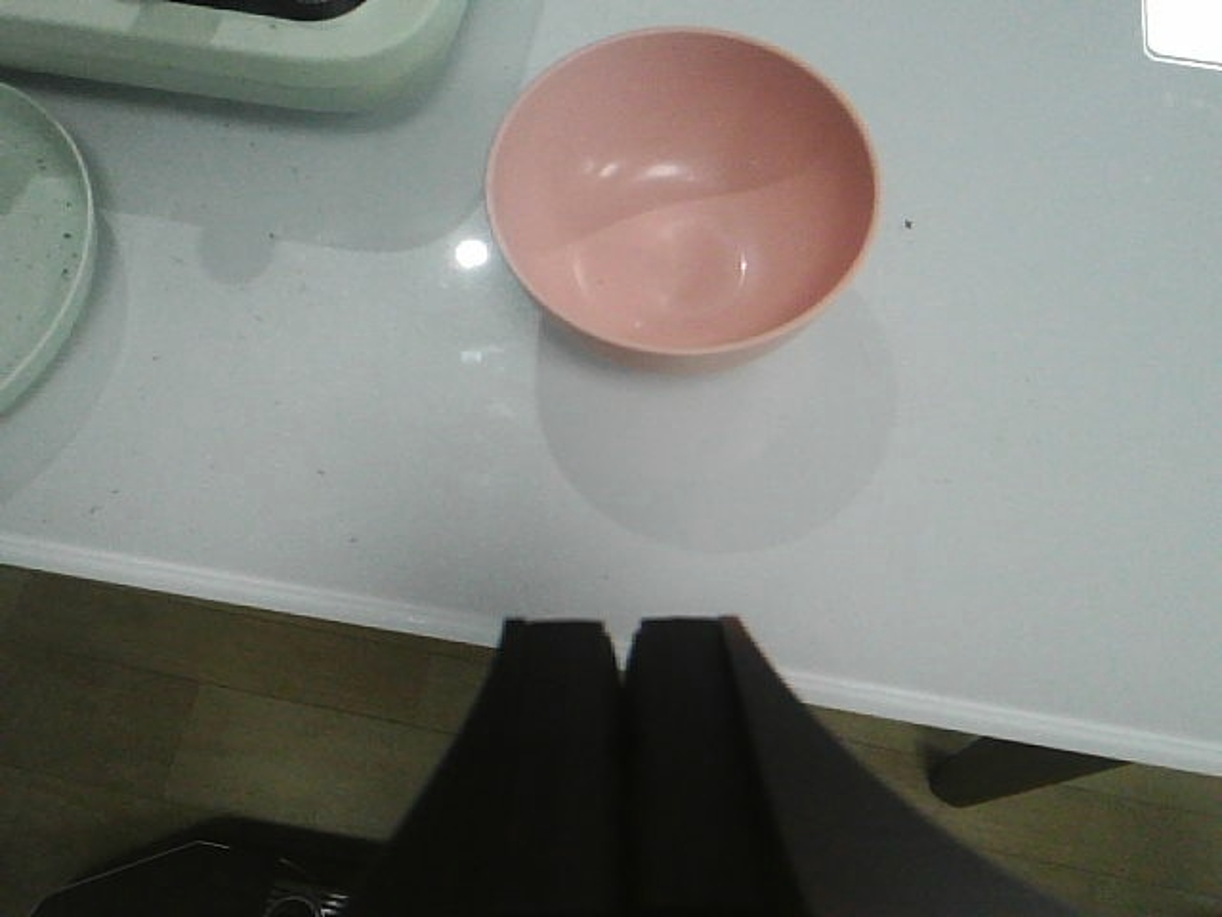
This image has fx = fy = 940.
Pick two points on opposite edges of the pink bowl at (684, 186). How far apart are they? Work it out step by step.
Real size ≈ 13.4 cm
Edge pixels: (487, 191), (877, 191)
Size in the image = 877 - 487 = 390 px
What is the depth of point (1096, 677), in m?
0.31
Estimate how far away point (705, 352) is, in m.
0.30
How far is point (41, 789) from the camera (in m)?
1.07
